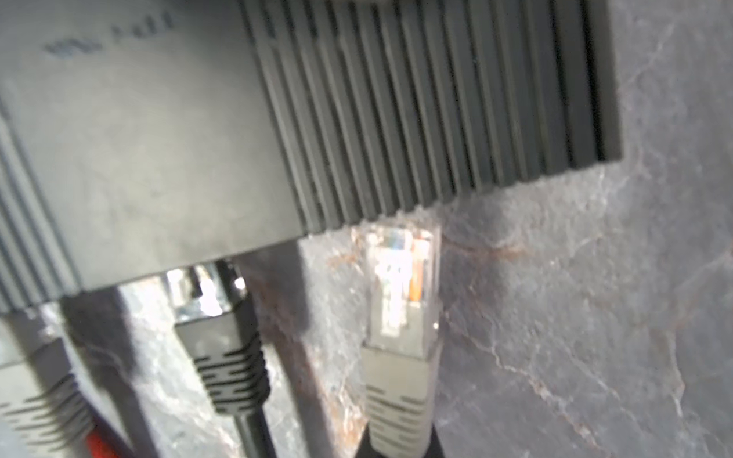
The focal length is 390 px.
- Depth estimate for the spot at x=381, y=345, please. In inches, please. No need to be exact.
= 3
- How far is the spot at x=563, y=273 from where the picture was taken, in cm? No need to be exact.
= 9
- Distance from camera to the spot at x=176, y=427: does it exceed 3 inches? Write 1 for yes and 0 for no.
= 1
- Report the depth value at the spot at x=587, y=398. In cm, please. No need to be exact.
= 10
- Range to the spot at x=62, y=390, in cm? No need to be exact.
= 9
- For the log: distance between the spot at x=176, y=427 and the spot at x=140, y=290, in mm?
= 36
